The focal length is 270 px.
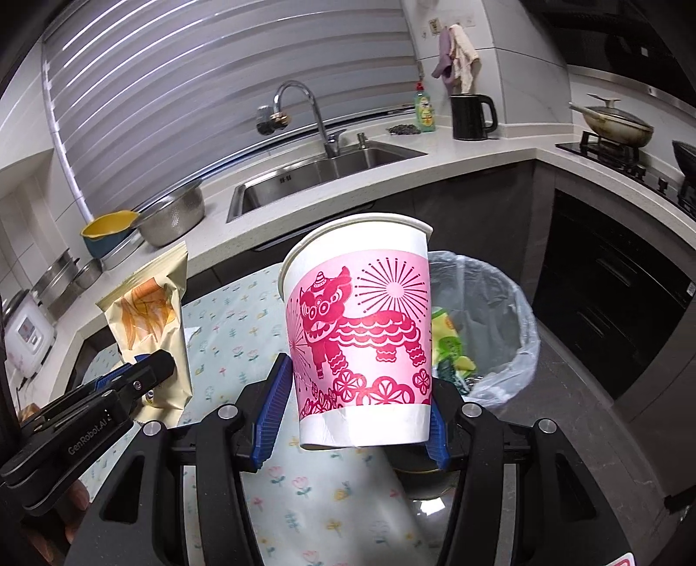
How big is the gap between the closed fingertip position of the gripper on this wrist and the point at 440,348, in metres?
0.366

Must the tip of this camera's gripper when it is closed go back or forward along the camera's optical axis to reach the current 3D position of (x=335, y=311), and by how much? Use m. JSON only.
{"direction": "back", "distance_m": 0.039}

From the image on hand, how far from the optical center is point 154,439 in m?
0.057

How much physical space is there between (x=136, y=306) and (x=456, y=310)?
0.443 metres

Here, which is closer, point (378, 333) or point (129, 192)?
point (378, 333)

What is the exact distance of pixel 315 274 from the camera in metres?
0.099

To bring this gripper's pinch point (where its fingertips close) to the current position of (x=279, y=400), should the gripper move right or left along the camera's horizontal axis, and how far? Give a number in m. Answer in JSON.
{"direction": "left", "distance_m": 0.028}

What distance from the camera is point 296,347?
101 millimetres

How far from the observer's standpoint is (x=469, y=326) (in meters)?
0.441

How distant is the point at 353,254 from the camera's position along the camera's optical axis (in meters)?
0.095

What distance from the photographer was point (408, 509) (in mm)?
177

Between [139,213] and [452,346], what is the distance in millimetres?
1185

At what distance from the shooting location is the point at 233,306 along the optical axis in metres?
0.448

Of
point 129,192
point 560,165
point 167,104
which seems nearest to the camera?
point 560,165

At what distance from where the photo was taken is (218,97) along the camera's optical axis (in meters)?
0.753

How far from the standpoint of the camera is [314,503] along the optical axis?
190 mm

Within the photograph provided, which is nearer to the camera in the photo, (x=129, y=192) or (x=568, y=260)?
(x=568, y=260)

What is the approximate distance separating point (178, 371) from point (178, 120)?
1.101m

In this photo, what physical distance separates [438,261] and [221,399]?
0.370 metres

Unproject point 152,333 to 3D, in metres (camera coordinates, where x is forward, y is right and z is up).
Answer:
(0.159, -0.145, -0.030)

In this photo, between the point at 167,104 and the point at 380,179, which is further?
the point at 167,104

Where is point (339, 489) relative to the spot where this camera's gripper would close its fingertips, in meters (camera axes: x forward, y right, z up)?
(0.069, -0.011, -0.141)

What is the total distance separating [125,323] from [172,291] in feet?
0.205

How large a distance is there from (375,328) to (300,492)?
0.217 metres

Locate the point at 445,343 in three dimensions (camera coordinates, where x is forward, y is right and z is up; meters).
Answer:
(0.445, 0.167, -0.087)

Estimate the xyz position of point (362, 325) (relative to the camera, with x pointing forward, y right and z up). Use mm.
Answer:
(87, 4, -11)

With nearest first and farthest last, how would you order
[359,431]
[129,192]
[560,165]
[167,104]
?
[359,431] → [560,165] → [167,104] → [129,192]
